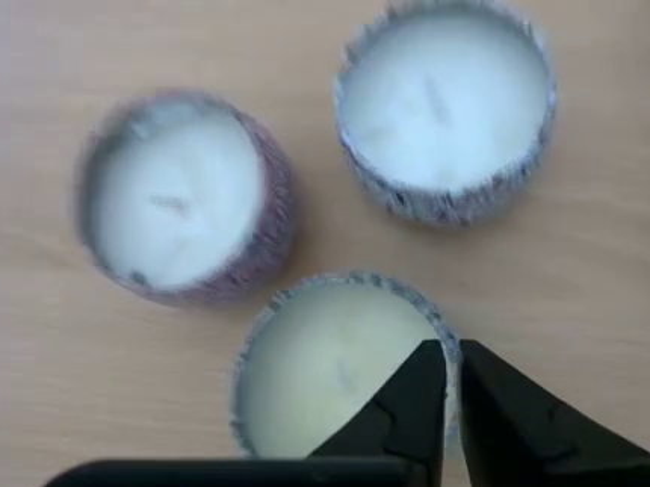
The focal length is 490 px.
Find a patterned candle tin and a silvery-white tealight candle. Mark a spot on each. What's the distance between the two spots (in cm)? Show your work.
Patterned candle tin: pixel (150, 114), depth ~ 14.2 cm
Silvery-white tealight candle: pixel (446, 80), depth ~ 13.3 cm
Gap in the image plane ~ 8.6 cm
Depth gap = 14.2 - 13.3 = 0.9 cm
Straight-line distance = sqrt(gap in the image plane**2 + depth gap**2) = sqrt(8.6**2 + 0.9**2) = 8.6 cm
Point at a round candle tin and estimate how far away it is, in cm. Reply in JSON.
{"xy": [339, 279], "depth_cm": 12.5}
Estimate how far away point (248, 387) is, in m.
0.13
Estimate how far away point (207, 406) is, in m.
0.16
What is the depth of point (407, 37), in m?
0.14
